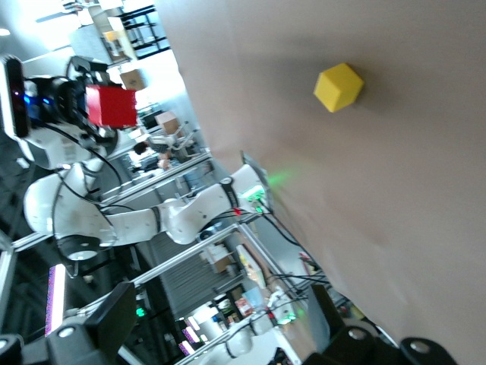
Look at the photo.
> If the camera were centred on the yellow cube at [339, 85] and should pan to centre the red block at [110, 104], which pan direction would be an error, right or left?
Right
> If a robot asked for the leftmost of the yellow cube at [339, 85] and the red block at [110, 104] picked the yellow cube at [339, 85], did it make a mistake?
Yes
